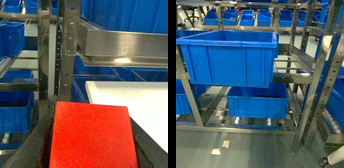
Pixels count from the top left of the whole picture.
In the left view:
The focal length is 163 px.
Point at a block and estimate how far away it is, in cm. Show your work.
Location: (93, 136)
Endpoints: (52, 134), (132, 134)
Size in the image = 132 - 52 = 80 px
Real size ≈ 3.4 cm
Distance from the camera = focal length · real size / size in the image = 163 · 3.4 / 80 = 6.9 cm
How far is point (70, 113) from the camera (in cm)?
7.5
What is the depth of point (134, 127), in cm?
7.4
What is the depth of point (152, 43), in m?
0.45
